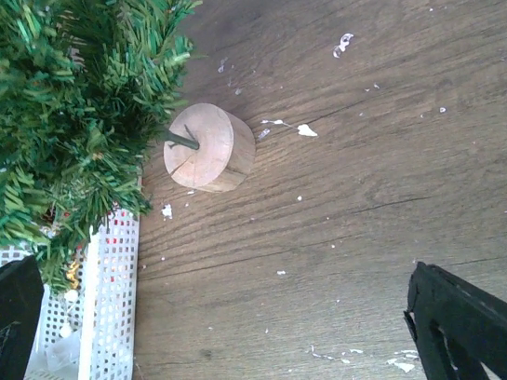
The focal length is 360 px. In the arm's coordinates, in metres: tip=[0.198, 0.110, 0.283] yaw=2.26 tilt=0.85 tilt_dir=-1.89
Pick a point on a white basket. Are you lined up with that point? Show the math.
White basket: at (102, 312)
Spot straight below the gripper: (399, 262)
Gap right in the picture ≈ -0.282 m
Gap up in the picture ≈ -0.056 m
Picture right, in the arm's axes = (cos(yaw), sin(yaw)) = (cos(2.26), sin(2.26)) = (-0.636, 0.772)
Picture up, in the arm's axes = (-sin(yaw), cos(yaw)) = (-0.772, -0.636)
Move = gap right × picture right + gap up × picture up = -0.282 × (-0.636, 0.772) + (-0.056) × (-0.772, -0.636) = (0.223, -0.182) m
New position = tip + move = (0.198, 0.110) + (0.223, -0.182) = (0.421, -0.072) m
Length of the move = √(0.223² + (-0.182)²) = 0.288 m
Lined up (within 0.02 m)? 0.288 ≥ 0.02, so no
